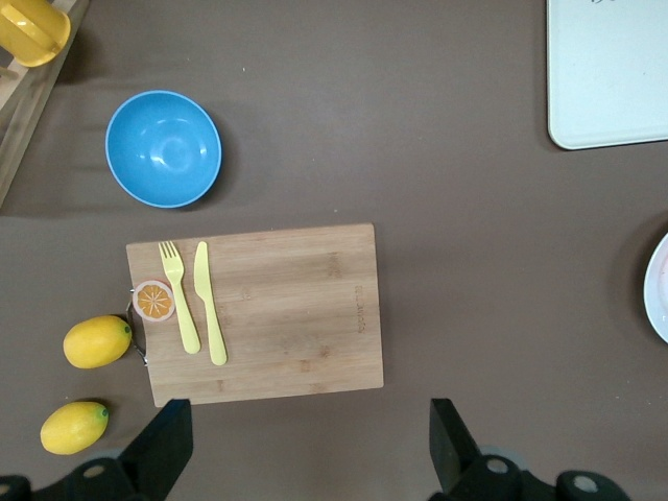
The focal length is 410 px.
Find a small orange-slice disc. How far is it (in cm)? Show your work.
Position in the image: (151, 297)
Opposite edges: (133, 300), (173, 300)
Size in the image = 173 - 133 = 40 px
Physical size: about 5.5 cm
Distance from the camera = focal length * physical size / size in the image = 410 * 5.5 / 40 = 56.4 cm
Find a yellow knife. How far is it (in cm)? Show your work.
Position in the image: (203, 277)
Opposite edges: (197, 247), (218, 364)
Size in the image = sqrt((218 - 197)^2 + (364 - 247)^2) = 119 px
Physical size: about 16.6 cm
Distance from the camera = focal length * physical size / size in the image = 410 * 16.6 / 119 = 57.2 cm
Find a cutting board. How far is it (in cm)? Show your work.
Position in the image: (295, 291)
Opposite edges: (143, 325), (378, 305)
Size in the image = sqrt((378 - 143)^2 + (325 - 305)^2) = 236 px
Physical size: about 32.4 cm
Distance from the camera = focal length * physical size / size in the image = 410 * 32.4 / 236 = 56.3 cm
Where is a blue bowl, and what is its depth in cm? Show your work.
Position in the image: (163, 140)
Opposite edges: (120, 106), (205, 191)
Size in the image = sqrt((205 - 120)^2 + (191 - 106)^2) = 120 px
Physical size: about 13.5 cm
Distance from the camera = focal length * physical size / size in the image = 410 * 13.5 / 120 = 46.1 cm
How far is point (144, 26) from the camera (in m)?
0.500
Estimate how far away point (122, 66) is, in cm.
50.8
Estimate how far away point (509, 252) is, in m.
0.568
